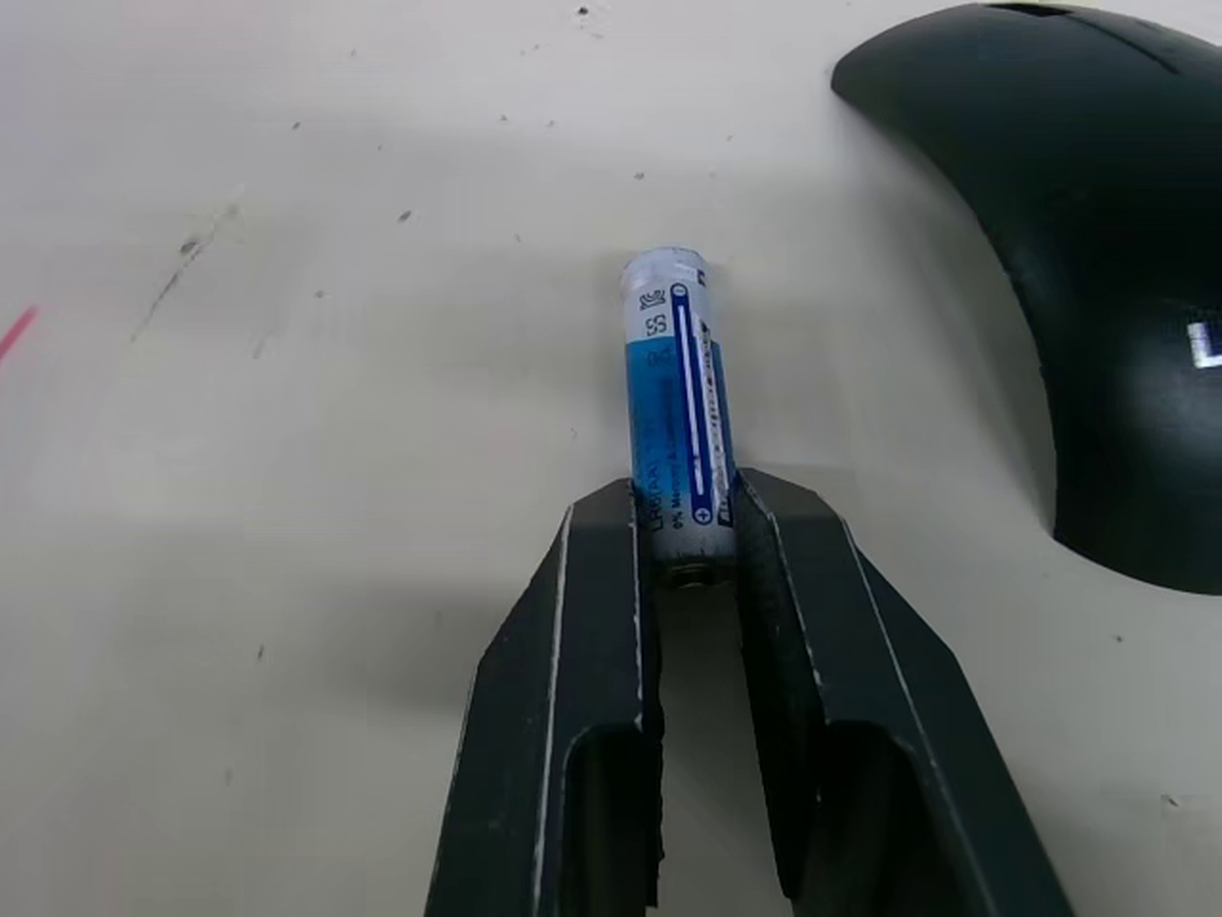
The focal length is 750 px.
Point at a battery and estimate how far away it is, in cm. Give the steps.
Position in the image: (676, 377)
Endpoints: (631, 418), (726, 413)
Size in the image = sqrt((726 - 631)^2 + (418 - 413)^2) = 95 px
True size ≈ 1.3 cm
Distance from the camera = focal length * true size / size in the image = 750 * 1.3 / 95 = 10.3 cm
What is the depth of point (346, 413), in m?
0.11
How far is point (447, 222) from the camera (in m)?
0.13
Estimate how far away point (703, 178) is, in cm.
13.3
